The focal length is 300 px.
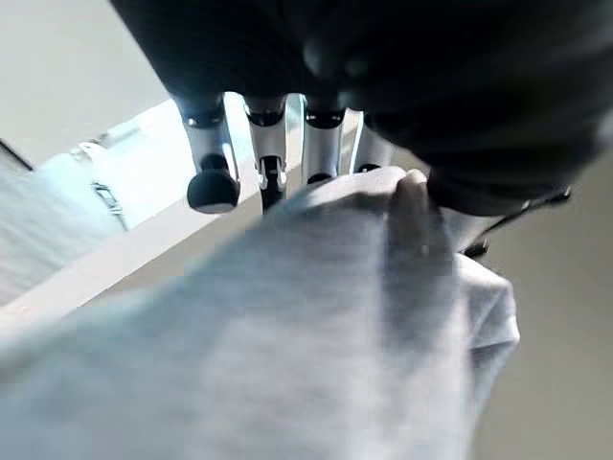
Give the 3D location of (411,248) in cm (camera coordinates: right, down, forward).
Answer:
(2.8, 0.0, 8.6)

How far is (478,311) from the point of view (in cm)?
8.3

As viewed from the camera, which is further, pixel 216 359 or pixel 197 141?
pixel 197 141

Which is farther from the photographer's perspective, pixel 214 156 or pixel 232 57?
pixel 214 156

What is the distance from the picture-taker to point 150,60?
78mm

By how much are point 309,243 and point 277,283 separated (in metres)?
0.014

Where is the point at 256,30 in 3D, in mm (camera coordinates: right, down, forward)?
(-12, -45, 62)

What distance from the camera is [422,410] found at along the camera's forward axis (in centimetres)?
6.6

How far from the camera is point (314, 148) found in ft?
0.454

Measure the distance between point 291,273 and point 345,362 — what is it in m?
0.024

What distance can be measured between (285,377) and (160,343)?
0.085 feet

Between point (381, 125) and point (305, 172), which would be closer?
point (381, 125)

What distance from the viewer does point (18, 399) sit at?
0.083m

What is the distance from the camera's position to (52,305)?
1.660 feet

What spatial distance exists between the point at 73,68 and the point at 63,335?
3.970 feet

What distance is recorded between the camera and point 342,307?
0.238 feet

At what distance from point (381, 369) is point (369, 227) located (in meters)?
0.038

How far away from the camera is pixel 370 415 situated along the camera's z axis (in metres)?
0.061

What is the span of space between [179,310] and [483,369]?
3.25 inches

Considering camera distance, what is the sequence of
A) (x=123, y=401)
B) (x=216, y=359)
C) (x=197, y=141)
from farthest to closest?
(x=197, y=141)
(x=123, y=401)
(x=216, y=359)

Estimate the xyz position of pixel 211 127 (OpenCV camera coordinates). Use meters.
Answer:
(-0.038, -0.044, 0.111)

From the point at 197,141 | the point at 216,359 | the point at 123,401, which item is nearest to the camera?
the point at 216,359

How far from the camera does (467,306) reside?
0.272ft
